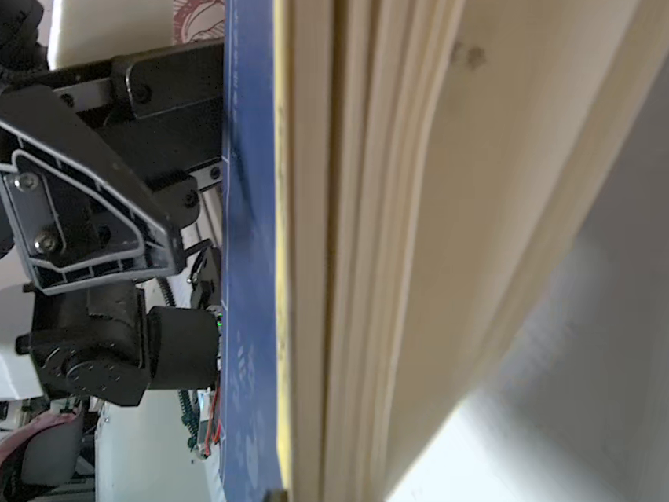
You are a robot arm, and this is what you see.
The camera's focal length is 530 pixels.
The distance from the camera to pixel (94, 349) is 366 millimeters.
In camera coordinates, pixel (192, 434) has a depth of 497 millimeters.
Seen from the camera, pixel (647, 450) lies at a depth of 169 millimeters.
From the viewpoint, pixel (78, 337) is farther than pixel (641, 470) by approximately 189 millimeters.
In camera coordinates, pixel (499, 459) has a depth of 215 millimeters.
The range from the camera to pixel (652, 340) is 170 millimeters.
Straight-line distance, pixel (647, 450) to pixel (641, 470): 6 millimeters.
